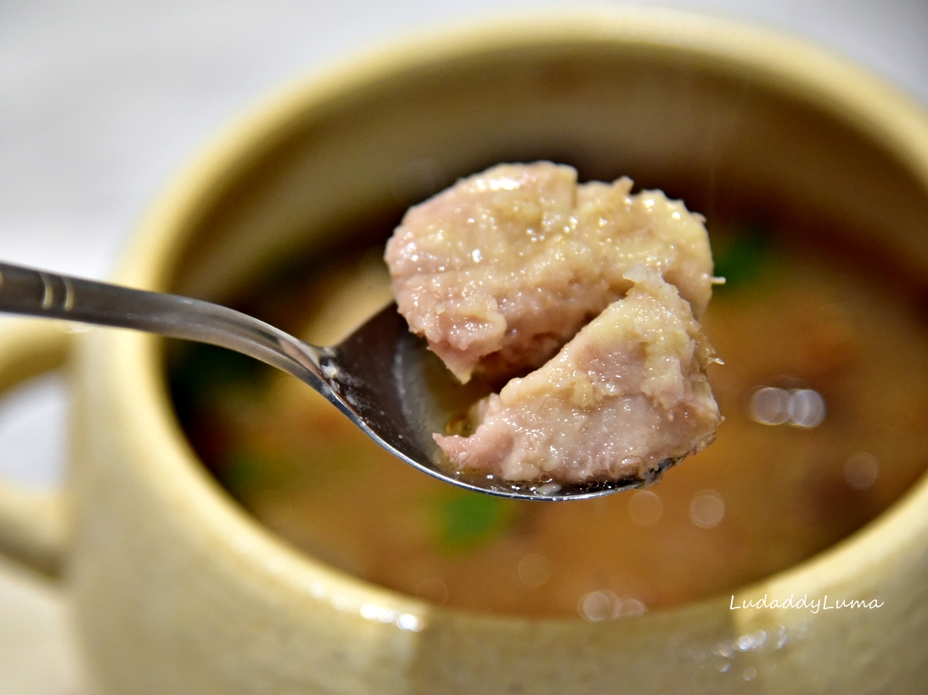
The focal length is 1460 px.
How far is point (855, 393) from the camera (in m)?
0.26
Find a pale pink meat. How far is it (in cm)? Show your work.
Location: (532, 260)
Endpoints: (396, 289), (702, 227)
Apparent size = sqrt((702 - 396)^2 + (289 - 227)^2) = 312 px
Real size: about 4.1 cm
Depth = focal length * real size / apparent size = 1460 * 4.1 / 312 = 19.2 cm
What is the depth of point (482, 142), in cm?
27.1
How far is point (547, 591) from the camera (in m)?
0.24
